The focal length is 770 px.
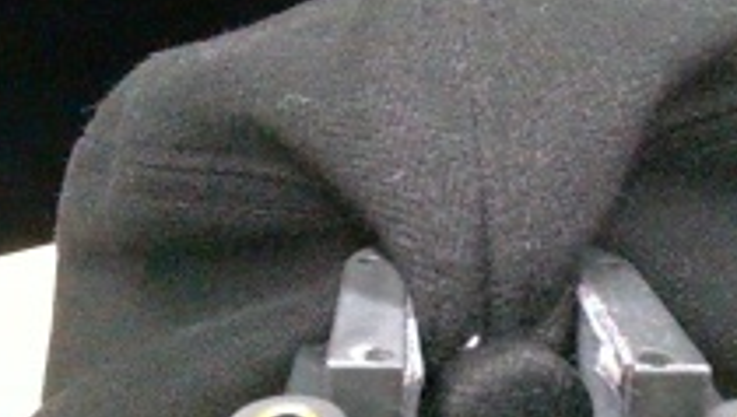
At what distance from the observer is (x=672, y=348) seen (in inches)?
3.01

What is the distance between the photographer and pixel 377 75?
0.098m

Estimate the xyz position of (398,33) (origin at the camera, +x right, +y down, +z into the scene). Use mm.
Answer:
(4, -23, 103)

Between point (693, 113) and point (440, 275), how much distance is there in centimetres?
4.4

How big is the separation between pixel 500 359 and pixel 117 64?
1.245 meters

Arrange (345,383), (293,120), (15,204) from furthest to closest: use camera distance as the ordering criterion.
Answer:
(15,204), (293,120), (345,383)

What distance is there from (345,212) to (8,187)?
4.159 ft

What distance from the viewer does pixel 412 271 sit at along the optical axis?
91 mm

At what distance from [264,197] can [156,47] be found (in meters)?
1.220

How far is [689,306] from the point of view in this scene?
0.102m

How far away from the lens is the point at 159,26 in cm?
124.1

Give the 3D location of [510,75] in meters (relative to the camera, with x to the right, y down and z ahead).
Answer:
(0.018, -0.017, 0.095)

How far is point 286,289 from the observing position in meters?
0.112

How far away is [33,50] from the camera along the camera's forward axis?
115.4 cm

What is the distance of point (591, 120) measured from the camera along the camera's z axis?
0.093 meters

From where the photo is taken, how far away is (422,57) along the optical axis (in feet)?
0.321

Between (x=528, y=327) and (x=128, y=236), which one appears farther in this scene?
(x=128, y=236)

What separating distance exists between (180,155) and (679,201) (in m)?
0.071

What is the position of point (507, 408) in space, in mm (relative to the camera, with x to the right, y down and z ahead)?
(15, 22, 82)

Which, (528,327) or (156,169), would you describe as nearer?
(528,327)

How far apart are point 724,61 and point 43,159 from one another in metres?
1.278

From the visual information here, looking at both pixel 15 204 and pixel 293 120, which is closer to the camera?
pixel 293 120

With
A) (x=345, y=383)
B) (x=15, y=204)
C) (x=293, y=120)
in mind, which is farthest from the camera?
(x=15, y=204)
